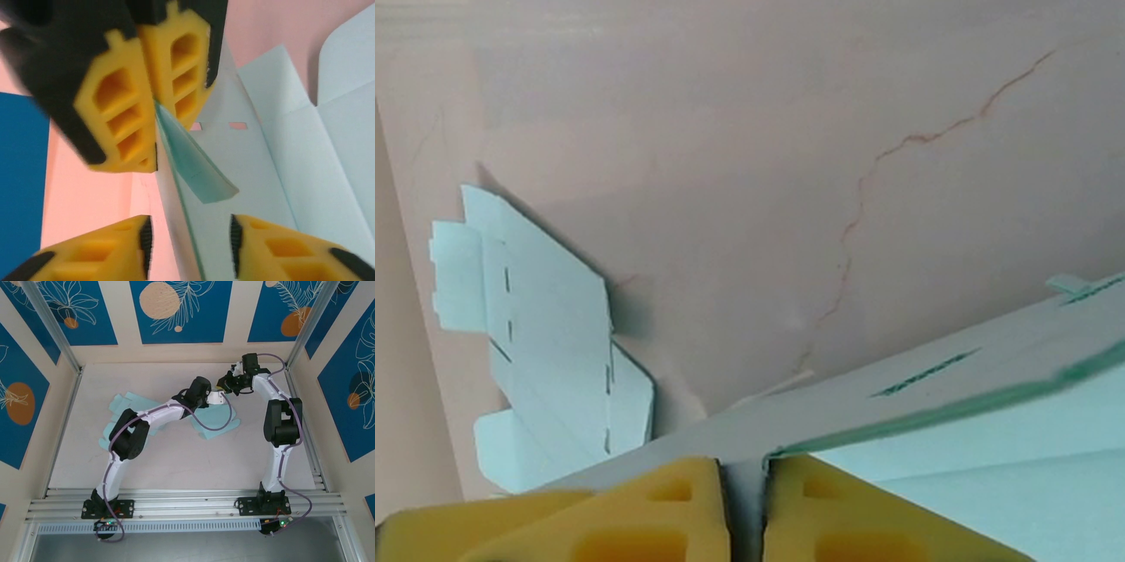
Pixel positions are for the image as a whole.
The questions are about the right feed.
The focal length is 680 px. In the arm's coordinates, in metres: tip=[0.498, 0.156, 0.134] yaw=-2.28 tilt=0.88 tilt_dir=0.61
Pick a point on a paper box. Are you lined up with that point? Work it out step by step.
Paper box: at (1087, 495)
Spot straight below the gripper: (1095, 302)
Gap right in the picture ~ 0.005 m
Gap up in the picture ~ -0.051 m
Picture right, in the arm's axes = (cos(yaw), sin(yaw)) = (cos(-2.28), sin(-2.28)) = (-0.651, -0.759)
Picture up, in the arm's axes = (-sin(yaw), cos(yaw)) = (0.759, -0.651)
Move = gap right * picture right + gap up * picture up = 0.005 * (-0.651, -0.759) + (-0.051) * (0.759, -0.651) = (-0.042, 0.029) m
New position = tip + move = (0.498, 0.156) + (-0.042, 0.029) = (0.456, 0.185) m
Length of the move = sqrt((-0.042)**2 + 0.029**2) = 0.051 m
Lined up (within 0.02 m)? 0.051 >= 0.02, so no
